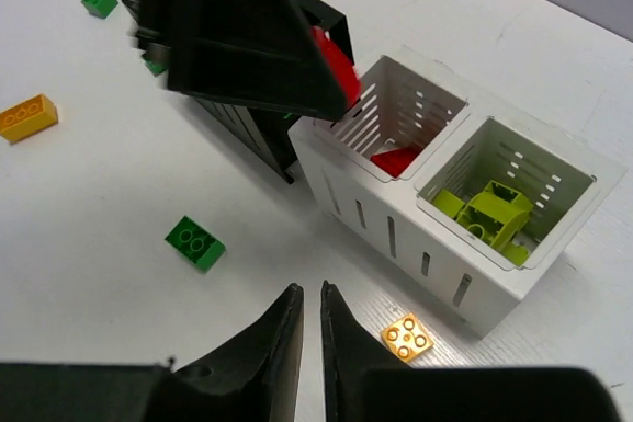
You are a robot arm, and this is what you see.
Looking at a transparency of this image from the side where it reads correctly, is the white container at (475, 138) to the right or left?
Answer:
Right.
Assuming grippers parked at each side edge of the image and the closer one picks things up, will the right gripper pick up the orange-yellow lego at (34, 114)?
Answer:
No.
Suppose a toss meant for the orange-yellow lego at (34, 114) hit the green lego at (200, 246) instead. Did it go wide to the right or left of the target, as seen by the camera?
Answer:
Right.
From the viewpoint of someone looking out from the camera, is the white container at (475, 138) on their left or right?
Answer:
Right.
